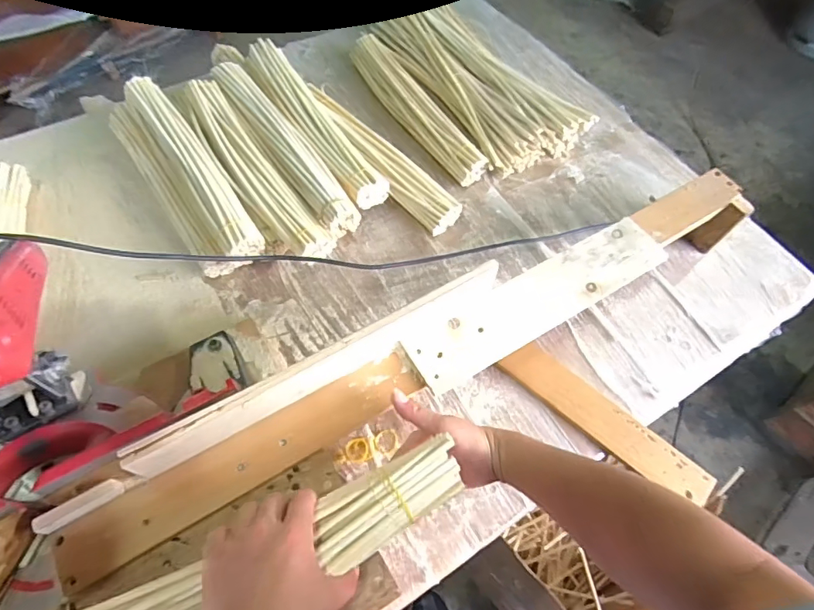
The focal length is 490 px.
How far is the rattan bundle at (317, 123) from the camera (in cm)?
80.5
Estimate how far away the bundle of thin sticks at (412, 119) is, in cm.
90.4
